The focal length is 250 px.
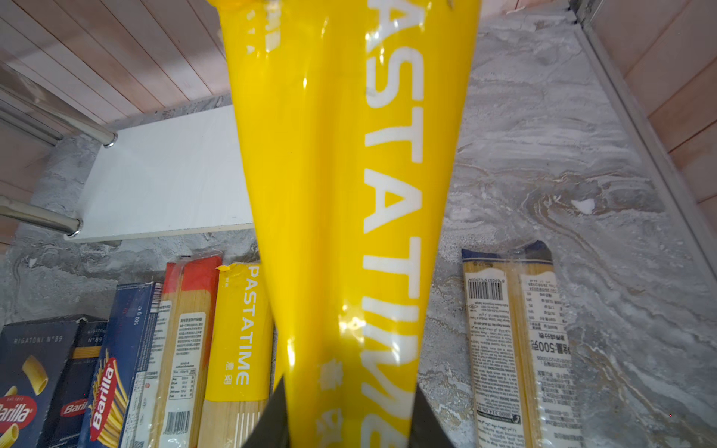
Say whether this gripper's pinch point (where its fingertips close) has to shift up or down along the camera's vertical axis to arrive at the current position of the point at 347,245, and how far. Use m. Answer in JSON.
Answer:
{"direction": "up", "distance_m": 0.045}

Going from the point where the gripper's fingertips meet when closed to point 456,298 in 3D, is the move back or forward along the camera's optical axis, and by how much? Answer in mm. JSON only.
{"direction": "forward", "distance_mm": 194}

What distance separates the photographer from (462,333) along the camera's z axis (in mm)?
276

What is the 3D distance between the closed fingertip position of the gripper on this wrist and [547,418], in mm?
243

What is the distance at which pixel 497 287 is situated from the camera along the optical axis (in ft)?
0.859

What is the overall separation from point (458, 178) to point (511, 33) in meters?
0.261

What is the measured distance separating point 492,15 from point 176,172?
22.75 inches

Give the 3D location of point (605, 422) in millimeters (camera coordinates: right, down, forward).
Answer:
(239, 171, 225)

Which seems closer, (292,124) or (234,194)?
(292,124)

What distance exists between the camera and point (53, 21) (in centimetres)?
43.9

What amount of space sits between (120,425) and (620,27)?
2.742 feet

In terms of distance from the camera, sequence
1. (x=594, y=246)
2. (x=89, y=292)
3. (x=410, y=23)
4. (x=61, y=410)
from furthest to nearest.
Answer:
(x=89, y=292) → (x=61, y=410) → (x=594, y=246) → (x=410, y=23)

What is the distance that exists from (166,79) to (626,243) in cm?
79.5

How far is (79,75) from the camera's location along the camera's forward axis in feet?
1.734

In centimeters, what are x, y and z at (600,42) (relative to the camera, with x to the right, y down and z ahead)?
(39.6, -25.2, 38.1)

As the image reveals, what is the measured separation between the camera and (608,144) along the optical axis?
30.2 cm

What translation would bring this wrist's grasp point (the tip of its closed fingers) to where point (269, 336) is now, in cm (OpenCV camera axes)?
(-8.8, 8.6, 21.7)

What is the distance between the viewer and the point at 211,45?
1.570ft

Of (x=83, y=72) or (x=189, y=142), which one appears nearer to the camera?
(x=189, y=142)

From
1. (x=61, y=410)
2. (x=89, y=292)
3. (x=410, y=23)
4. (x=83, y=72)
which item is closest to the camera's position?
(x=410, y=23)

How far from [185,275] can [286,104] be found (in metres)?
0.378

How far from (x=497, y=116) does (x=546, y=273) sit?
0.696 ft

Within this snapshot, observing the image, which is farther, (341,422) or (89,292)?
(89,292)

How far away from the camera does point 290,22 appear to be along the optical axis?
2.29 inches

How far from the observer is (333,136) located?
0.060 meters

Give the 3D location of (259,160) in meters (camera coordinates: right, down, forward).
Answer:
(-0.021, -0.014, 0.064)

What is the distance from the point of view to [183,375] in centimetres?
31.1
